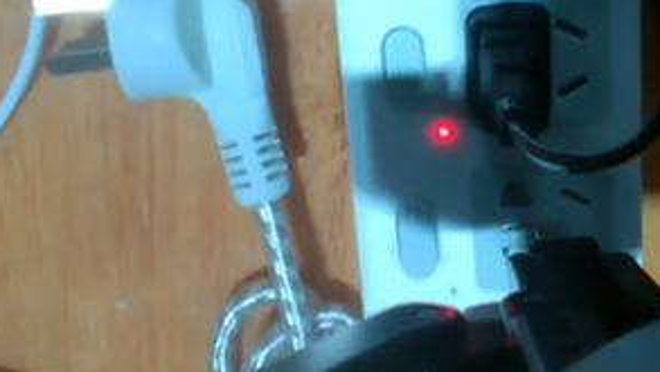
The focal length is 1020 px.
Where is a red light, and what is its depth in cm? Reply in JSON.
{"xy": [442, 129], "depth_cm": 23.8}
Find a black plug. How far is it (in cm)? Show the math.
Position in the image: (507, 28)
Opposite edges: (509, 3), (509, 145)
Span in pixels = 145 - 3 = 142 px
True span: about 3.2 cm
Distance = focal length * true span / span in pixels = 1020 * 3.2 / 142 = 23.0 cm
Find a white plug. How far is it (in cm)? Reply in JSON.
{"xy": [183, 16], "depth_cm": 23.2}
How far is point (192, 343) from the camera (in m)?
0.291
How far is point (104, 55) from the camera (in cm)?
24.0
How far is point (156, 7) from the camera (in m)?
0.230
